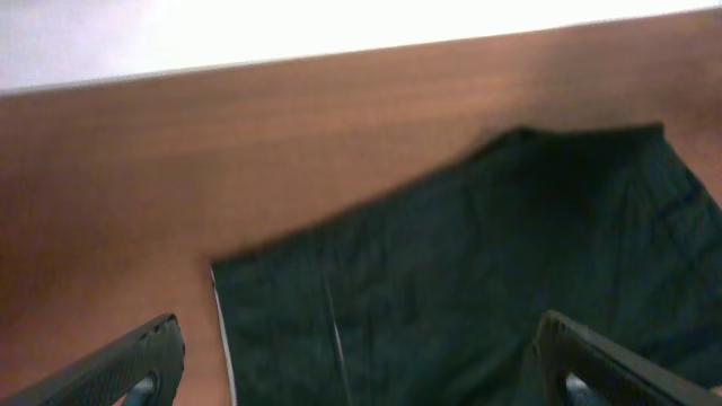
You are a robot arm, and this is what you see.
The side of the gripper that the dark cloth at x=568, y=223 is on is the right.
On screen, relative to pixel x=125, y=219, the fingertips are lower.
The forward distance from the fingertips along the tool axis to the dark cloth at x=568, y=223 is 28.7 centimeters.
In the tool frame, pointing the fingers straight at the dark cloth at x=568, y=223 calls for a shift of 23.1 centimeters to the right and 12.8 centimeters down.
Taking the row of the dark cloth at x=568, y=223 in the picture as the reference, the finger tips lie below it.
